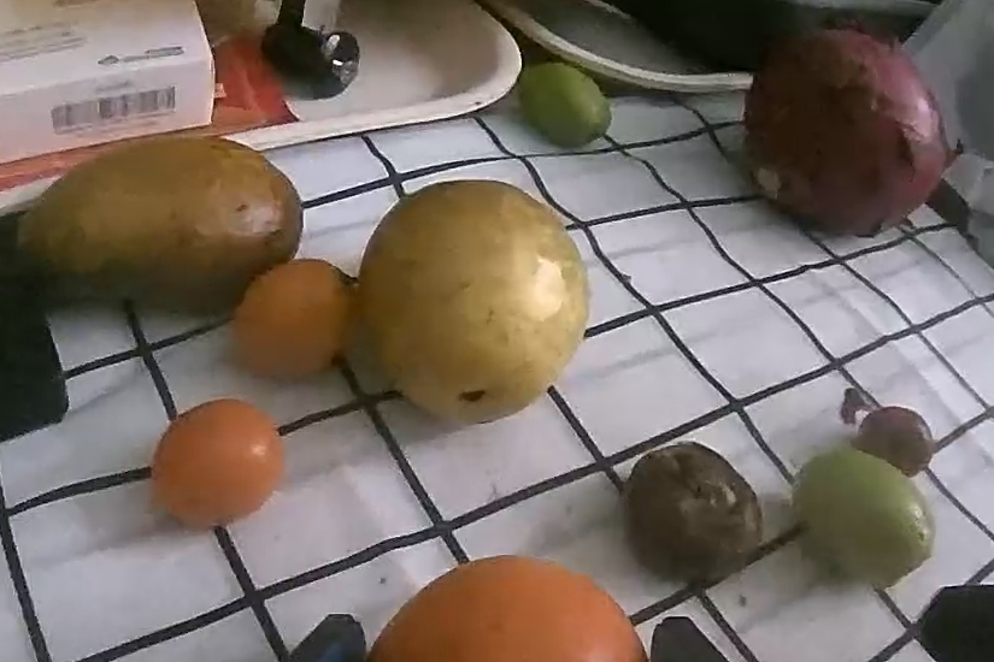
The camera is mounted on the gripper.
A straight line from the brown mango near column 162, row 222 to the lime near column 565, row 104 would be 16 cm long.
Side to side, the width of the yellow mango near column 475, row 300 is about 5 cm.
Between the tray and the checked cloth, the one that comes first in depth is the checked cloth.
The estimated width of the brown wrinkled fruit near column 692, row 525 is 3 cm.
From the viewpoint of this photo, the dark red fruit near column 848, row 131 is 28 cm away.
